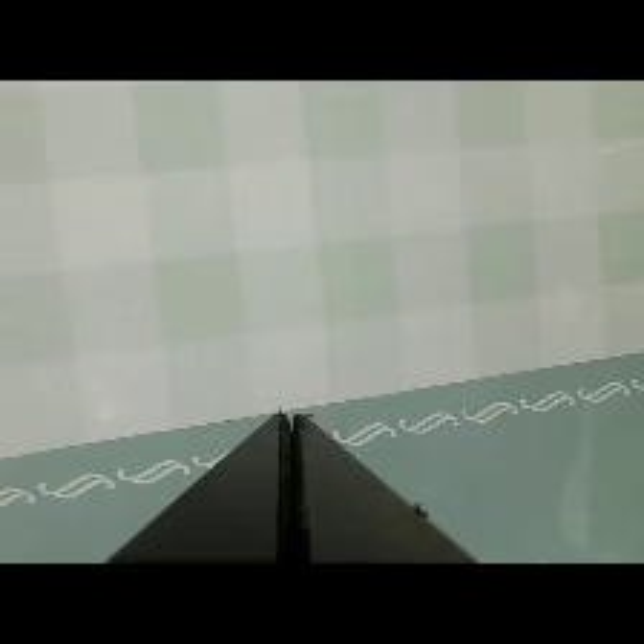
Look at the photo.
How far into the scene is the surface at 587,116, counting from the camera? A rough figure will do. Tell me briefly. -> Approximately 36 centimetres.
For my depth test, please say which of the surface at 567,234 and the surface at 116,248 is the farther object. Tell me briefly. -> The surface at 567,234 is further.
Estimate how far from the lens the surface at 122,527 is. A rough figure will do. Tell me briefly. -> Somewhere near 32 centimetres.
Checking: how far is the surface at 35,435 from the surface at 587,116? A rough figure will do. Tell me briefly. -> Looks like 32 centimetres.
What's the distance from my viewpoint to the surface at 208,107? A rough figure will do. Tell me briefly. -> About 31 centimetres.
How far off is the surface at 133,352 from whoever took this picture? A rough figure will do. Tell me briefly. -> Somewhere near 31 centimetres.
What's the distance to the surface at 35,435 from the camera position? A rough figure will do. Tell me briefly. -> Approximately 31 centimetres.
